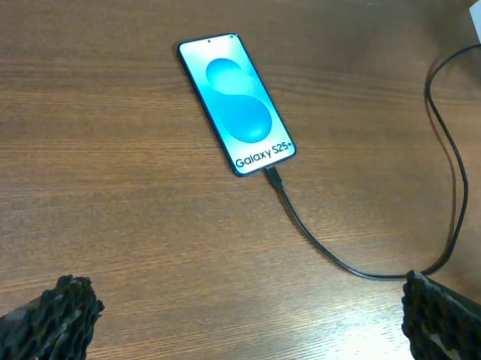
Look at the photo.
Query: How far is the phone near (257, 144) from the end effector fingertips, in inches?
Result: 9.8
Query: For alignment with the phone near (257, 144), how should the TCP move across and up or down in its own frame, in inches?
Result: right: 0.2, down: 1.7
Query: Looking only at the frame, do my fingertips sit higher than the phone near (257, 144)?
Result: no
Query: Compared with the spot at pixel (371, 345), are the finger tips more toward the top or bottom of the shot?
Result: top
